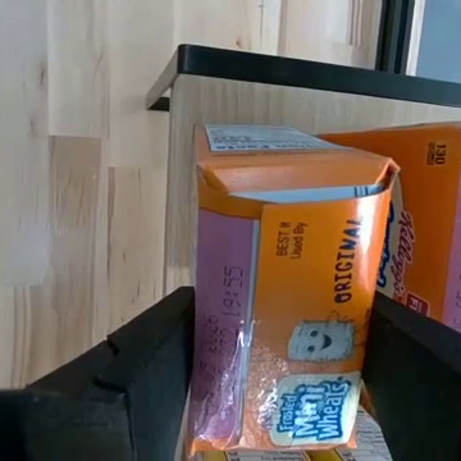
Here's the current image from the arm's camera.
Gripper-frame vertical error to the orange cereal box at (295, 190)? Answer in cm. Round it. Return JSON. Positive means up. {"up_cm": 4}
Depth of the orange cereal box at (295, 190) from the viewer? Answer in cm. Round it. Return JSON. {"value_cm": 8}
